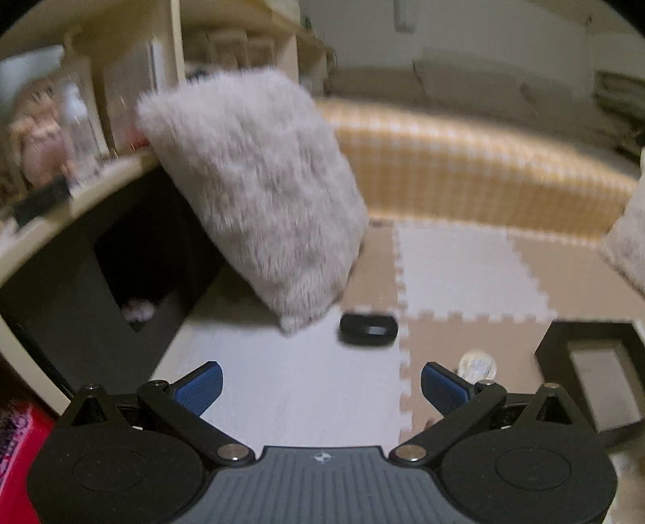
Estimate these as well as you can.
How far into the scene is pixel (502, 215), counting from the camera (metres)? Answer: Approximately 0.601 m.
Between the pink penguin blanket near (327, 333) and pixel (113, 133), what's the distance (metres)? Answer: I can't tell, because I don't see any pink penguin blanket.
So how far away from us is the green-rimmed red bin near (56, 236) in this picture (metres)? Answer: I'd need a view that shows the green-rimmed red bin, and this one doesn't.
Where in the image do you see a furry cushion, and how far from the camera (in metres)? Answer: (250, 186), 0.321 m
